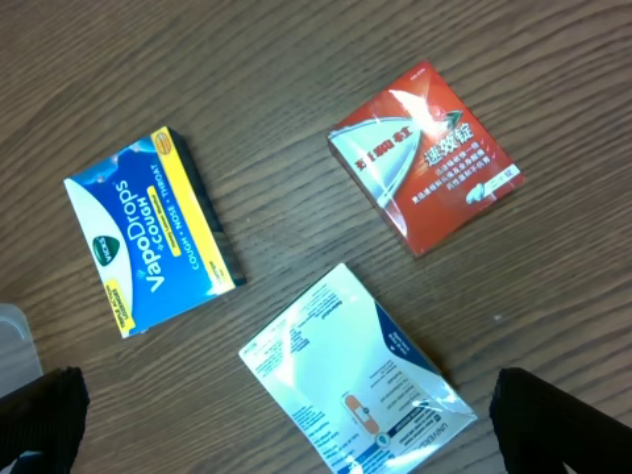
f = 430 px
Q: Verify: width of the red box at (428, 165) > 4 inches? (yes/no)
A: No
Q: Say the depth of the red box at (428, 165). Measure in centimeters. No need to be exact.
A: About 24 centimeters from the camera.
